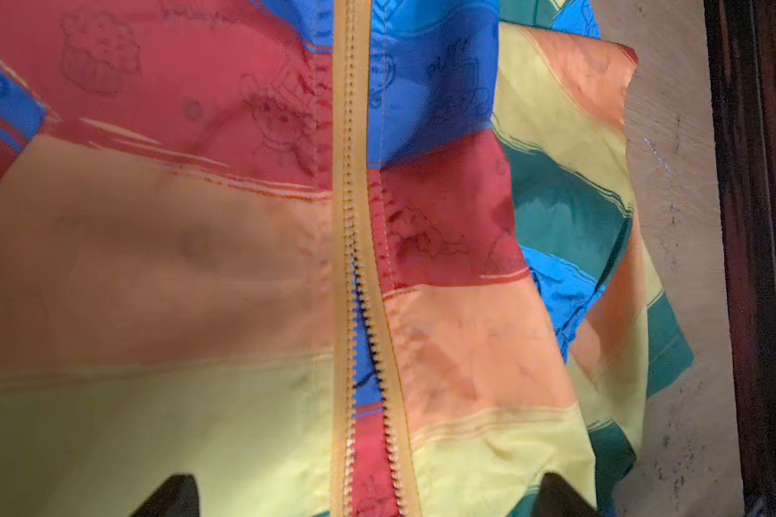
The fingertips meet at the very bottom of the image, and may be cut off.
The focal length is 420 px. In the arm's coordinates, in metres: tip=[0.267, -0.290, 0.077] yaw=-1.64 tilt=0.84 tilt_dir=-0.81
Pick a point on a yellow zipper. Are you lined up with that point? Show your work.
Yellow zipper: pixel (355, 271)
Going straight down, the gripper lands at: (251, 442)
Offset right in the image ≈ 0.040 m
Offset up in the image ≈ 0.054 m
Image right, in the arm's axes = (cos(yaw), sin(yaw)) = (cos(-1.64), sin(-1.64)) = (-0.069, -0.998)
Image up, in the arm's axes = (-sin(yaw), cos(yaw)) = (0.998, -0.069)
Move = offset right * image right + offset up * image up = 0.040 * (-0.069, -0.998) + 0.054 * (0.998, -0.069) = (0.051, -0.044) m
Target = tip + move = (0.267, -0.290) + (0.051, -0.044) = (0.318, -0.334) m
Distance to move = sqrt(0.051^2 + (-0.044)^2) = 0.067 m
Lined up (within 0.02 m)? 0.067 >= 0.02, so no
